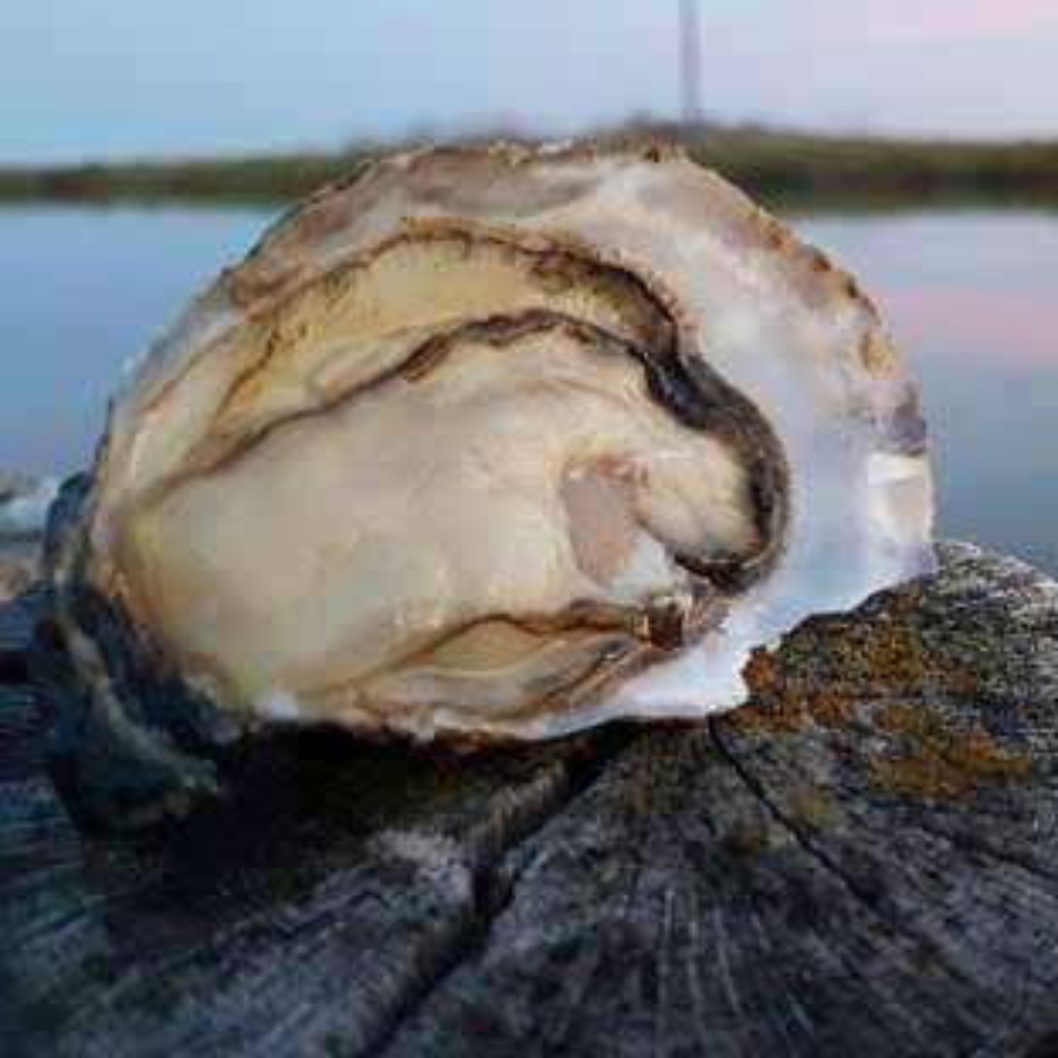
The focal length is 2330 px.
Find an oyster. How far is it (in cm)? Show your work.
Pixel: (476, 466)
Edge pixels: (55, 601), (883, 344)
Span in the image = sqrt((883 - 55)^2 + (601 - 344)^2) = 867 px
Actual span: about 8.8 cm
Distance = focal length * actual span / span in the image = 2330 * 8.8 / 867 = 23.6 cm
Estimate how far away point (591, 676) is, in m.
0.24
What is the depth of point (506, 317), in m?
0.24
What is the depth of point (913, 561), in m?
0.27
